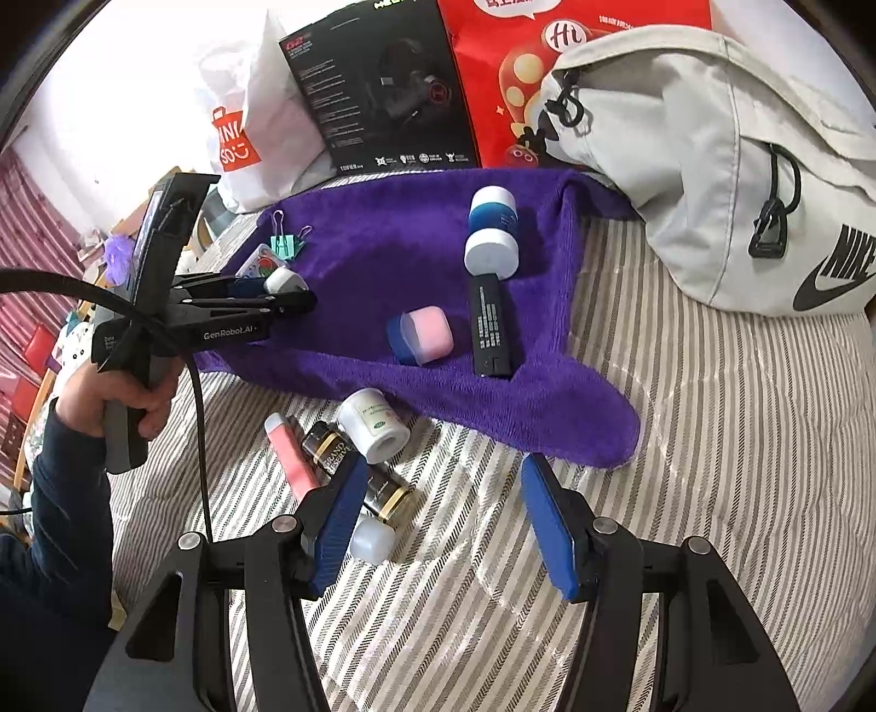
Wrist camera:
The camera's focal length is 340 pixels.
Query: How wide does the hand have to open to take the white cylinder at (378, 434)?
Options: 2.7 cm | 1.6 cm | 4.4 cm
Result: 2.7 cm
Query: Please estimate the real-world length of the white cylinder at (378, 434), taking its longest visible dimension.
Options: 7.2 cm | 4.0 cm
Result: 4.0 cm
